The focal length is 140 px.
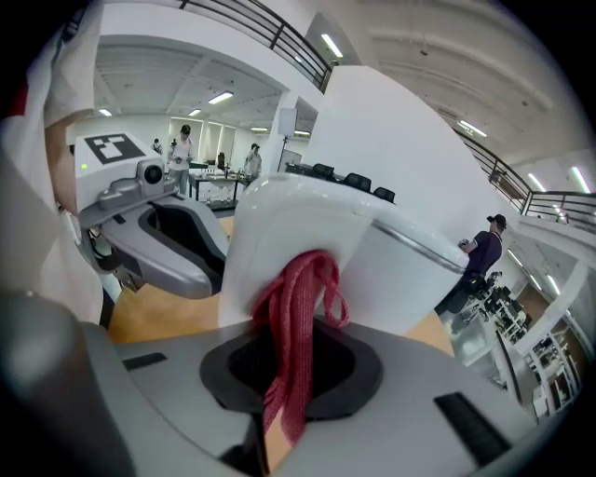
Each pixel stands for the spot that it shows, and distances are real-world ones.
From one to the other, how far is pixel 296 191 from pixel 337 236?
0.033 m

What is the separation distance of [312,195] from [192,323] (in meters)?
0.212

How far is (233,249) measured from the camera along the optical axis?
0.218ft

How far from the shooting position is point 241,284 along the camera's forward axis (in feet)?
0.228

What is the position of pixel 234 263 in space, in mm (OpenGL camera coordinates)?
(-30, -9, -67)

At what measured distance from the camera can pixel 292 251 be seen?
0.070 m

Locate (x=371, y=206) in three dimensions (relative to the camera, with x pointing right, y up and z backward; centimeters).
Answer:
(3.8, 2.0, -6.4)

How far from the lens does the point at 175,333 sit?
0.128 meters

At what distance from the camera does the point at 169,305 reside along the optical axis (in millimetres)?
156

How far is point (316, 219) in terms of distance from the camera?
0.064m

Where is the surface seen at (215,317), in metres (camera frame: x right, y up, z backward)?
(-0.110, -0.100, -0.168)

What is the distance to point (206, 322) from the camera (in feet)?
0.515

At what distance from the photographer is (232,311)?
8.0 centimetres

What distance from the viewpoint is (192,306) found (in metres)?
0.171
